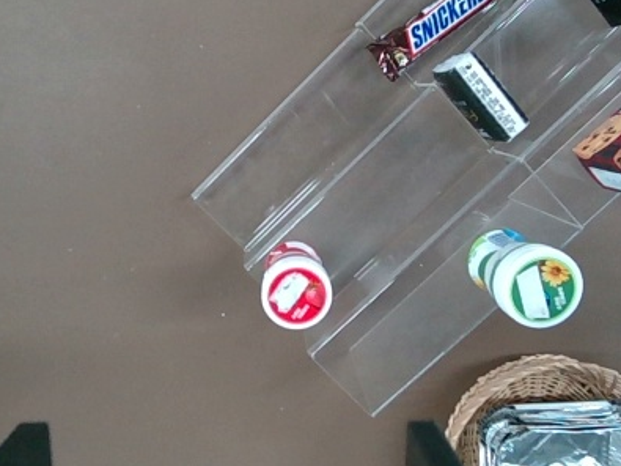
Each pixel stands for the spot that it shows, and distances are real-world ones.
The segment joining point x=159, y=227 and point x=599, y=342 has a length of 46.6 cm.
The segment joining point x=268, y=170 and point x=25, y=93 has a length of 24.8 cm.
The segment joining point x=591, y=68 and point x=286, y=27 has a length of 29.0 cm.
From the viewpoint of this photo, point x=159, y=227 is 62.3 cm away.
